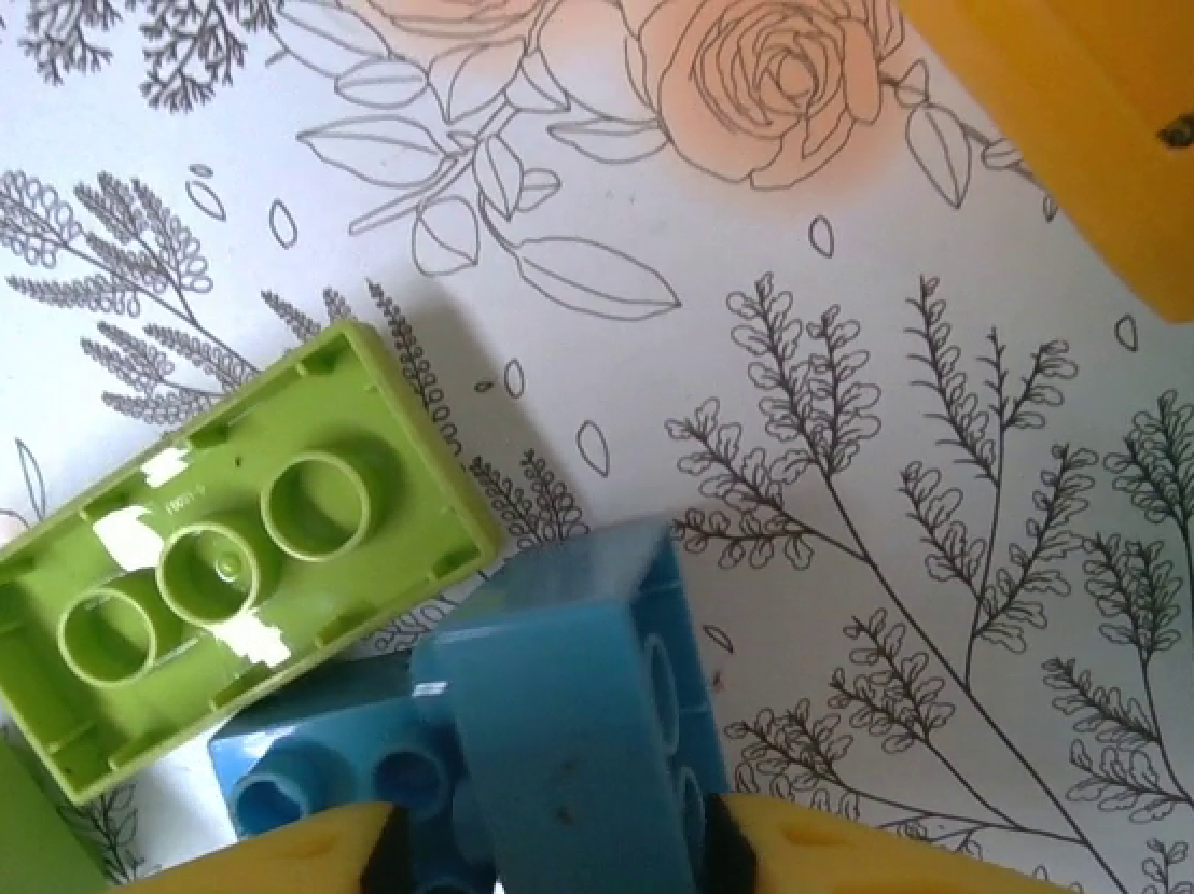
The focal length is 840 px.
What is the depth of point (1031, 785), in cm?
10.9
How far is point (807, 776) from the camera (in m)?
0.111
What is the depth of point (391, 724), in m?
0.096
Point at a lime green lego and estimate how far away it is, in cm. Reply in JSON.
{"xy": [309, 507], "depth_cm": 10.4}
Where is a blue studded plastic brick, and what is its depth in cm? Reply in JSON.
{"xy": [567, 673], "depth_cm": 7.0}
